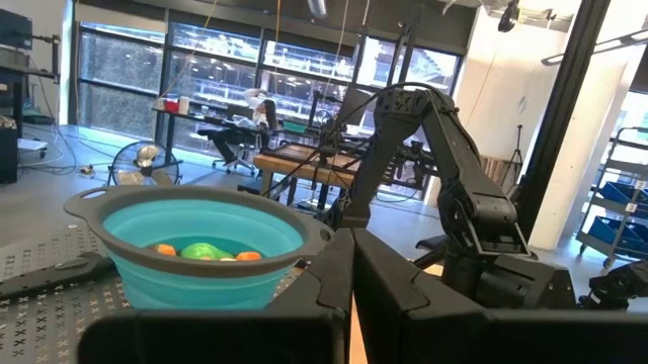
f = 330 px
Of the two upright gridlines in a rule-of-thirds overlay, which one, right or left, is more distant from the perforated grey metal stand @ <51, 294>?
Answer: right
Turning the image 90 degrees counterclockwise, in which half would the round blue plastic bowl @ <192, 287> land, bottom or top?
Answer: bottom
